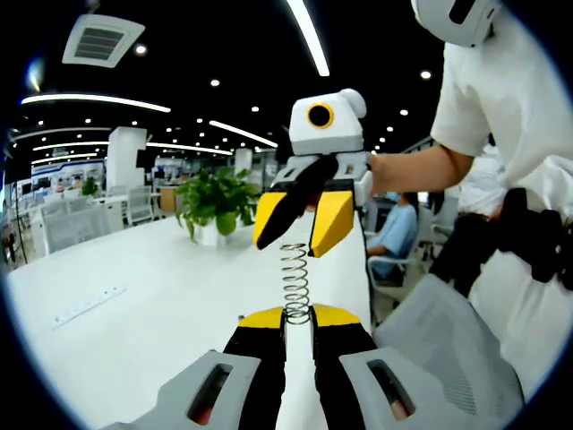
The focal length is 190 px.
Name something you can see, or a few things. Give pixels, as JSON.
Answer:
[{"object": "spring", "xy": [296, 283]}]

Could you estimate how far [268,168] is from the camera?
17.877ft

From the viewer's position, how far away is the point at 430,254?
1961 mm

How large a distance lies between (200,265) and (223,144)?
5661mm

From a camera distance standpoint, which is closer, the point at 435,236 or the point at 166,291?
the point at 166,291

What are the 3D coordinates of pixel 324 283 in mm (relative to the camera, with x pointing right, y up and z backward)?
(82, -176, -493)

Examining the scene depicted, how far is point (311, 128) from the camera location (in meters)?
0.181

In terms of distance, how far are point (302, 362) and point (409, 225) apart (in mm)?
1078

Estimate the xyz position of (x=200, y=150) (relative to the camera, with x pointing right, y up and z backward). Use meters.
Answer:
(-3.006, 2.163, -5.257)

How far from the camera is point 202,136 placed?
16.789 feet

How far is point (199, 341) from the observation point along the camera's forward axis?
0.825ft

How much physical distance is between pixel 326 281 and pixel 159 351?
0.440 meters

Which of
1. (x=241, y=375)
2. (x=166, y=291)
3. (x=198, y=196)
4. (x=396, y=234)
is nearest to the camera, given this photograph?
(x=241, y=375)

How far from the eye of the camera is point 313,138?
0.186 m

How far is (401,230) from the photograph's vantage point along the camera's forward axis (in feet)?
3.392

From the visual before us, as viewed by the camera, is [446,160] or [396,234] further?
[396,234]

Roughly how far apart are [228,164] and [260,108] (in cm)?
215.3

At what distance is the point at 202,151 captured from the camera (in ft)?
17.329
